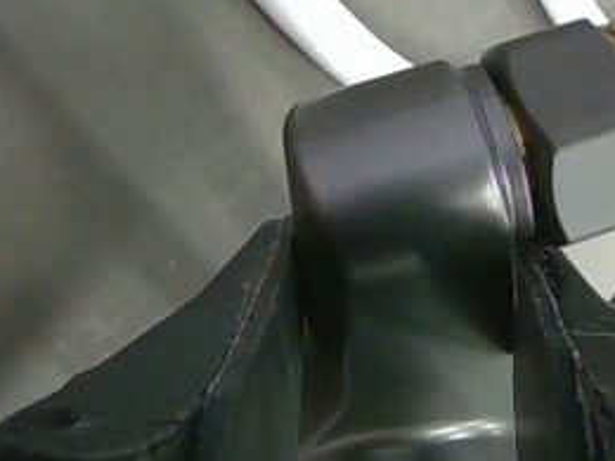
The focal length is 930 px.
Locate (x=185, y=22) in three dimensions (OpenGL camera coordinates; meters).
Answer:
(-0.026, 0.045, -0.200)

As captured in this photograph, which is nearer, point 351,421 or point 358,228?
point 358,228

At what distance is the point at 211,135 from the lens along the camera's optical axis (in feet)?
0.71

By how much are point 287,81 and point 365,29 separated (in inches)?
0.91

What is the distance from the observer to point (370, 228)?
117mm

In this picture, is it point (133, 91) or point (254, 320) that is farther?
point (133, 91)

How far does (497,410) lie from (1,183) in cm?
10.7

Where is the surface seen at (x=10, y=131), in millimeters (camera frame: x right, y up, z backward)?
(-58, 20, -187)

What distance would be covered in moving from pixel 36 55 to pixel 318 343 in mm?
88

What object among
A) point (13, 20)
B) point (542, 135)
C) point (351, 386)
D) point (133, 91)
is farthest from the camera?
point (133, 91)

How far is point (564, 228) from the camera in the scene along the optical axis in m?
0.12

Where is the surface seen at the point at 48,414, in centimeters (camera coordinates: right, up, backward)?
(-2.1, -1.5, -8.1)

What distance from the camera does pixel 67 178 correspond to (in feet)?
0.65

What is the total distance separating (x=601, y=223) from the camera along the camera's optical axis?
118 millimetres

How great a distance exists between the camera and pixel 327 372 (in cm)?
13.6

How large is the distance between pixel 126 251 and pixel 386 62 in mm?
75

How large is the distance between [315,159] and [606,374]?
0.05m

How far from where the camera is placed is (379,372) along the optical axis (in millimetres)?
133

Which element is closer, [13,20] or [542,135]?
[542,135]

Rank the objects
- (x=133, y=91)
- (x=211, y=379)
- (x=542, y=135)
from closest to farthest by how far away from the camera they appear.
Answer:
(x=211, y=379), (x=542, y=135), (x=133, y=91)

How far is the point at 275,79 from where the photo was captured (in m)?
0.22

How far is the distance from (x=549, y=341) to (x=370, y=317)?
3.3 cm

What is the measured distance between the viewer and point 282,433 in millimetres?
117
